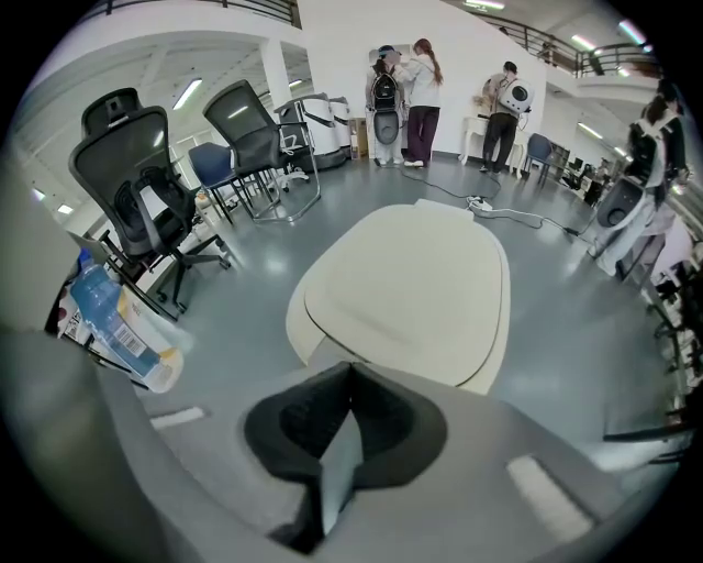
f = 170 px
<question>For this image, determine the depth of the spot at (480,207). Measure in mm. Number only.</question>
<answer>1018</answer>
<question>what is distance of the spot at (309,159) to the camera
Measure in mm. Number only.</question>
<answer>1960</answer>
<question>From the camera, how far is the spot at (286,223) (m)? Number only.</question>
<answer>1.176</answer>
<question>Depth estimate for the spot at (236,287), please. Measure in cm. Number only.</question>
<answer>79.1</answer>
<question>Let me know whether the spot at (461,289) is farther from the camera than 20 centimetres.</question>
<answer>No</answer>
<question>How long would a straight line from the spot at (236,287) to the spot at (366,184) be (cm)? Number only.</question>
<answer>146.9</answer>
